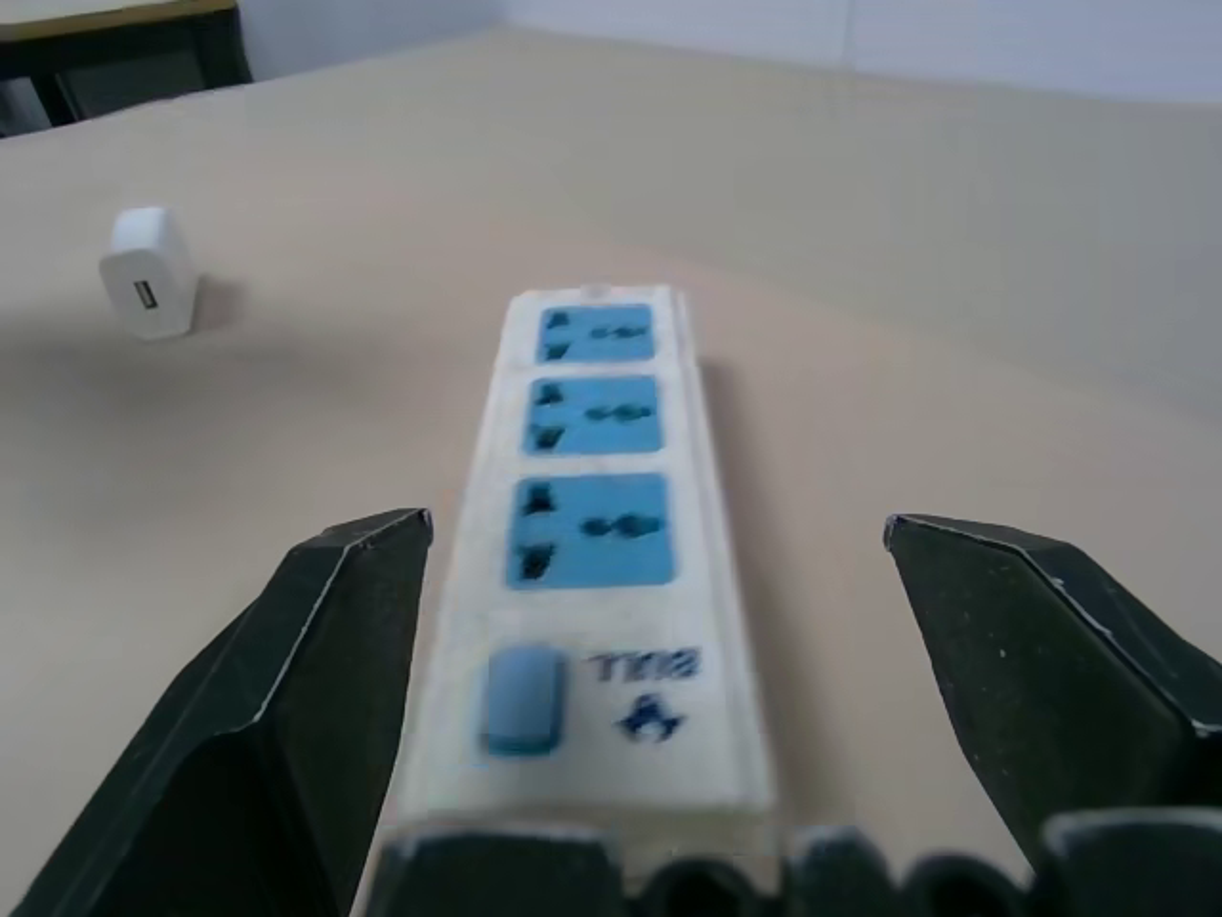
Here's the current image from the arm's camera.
Q1. Suppose the pale blue switch and the white charger trade spots. Would the pale blue switch then be the one farther left in the image?
A) yes
B) no
A1. A) yes

Q2. Suppose the white charger is pushed on its right side, camera view. Does it slide toward the power strip?
A) yes
B) no
A2. B) no

